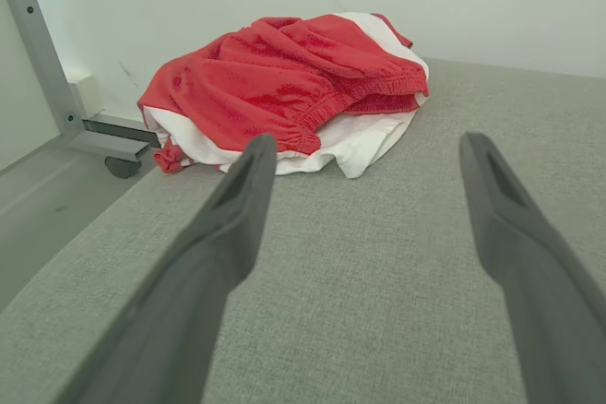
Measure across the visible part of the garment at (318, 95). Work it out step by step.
Physical span: about 23.9 cm
Opposite edges: (143, 95), (426, 95)
Span in the image = 426 - 143 = 283 px
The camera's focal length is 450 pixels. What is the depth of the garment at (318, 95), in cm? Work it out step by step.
Distance from the camera = focal length * physical span / span in the image = 450 * 23.9 / 283 = 38.0 cm
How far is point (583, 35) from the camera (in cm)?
61.9
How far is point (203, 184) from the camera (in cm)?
33.8
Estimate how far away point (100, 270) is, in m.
0.28
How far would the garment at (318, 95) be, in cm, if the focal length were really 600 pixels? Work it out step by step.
Distance from the camera = focal length * physical span / span in the image = 600 * 23.9 / 283 = 50.7 cm
